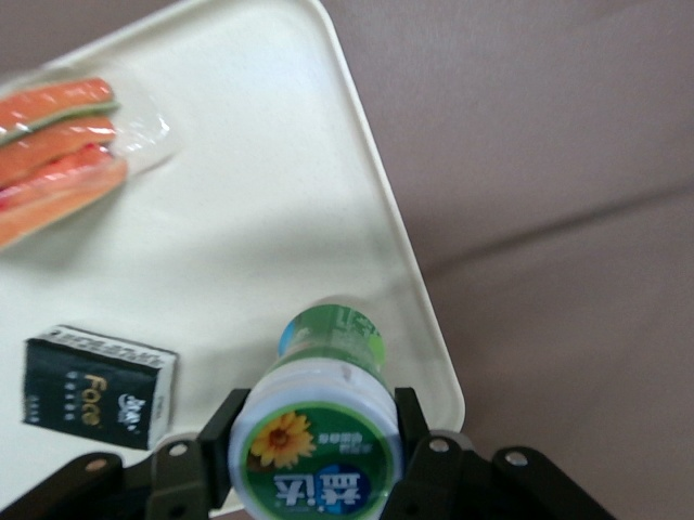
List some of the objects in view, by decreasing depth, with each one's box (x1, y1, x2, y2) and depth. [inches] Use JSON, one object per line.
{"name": "black tissue packet", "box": [24, 325, 177, 450], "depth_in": 8.7}
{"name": "white tray", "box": [0, 0, 464, 508], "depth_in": 8.6}

